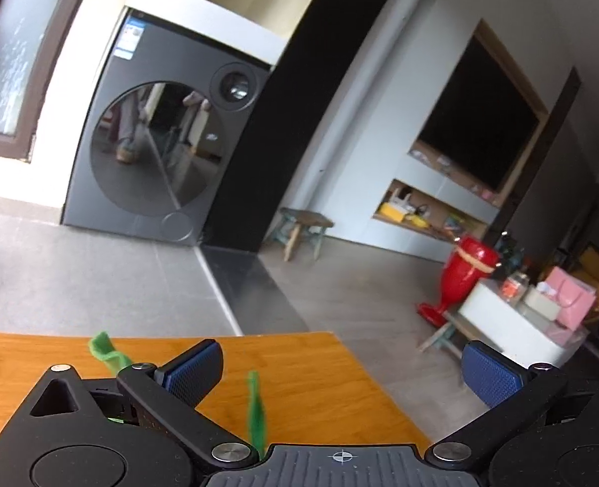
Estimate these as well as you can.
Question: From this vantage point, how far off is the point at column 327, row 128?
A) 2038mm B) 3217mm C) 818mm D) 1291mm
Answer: A)

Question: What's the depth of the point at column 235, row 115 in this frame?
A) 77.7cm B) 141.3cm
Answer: B)

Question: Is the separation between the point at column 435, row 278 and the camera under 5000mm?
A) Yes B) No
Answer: A)

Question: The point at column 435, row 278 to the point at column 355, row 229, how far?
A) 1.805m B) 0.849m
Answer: B)

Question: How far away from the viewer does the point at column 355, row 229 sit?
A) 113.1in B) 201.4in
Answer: A)

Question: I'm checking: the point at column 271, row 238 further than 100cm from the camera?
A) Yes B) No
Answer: A)

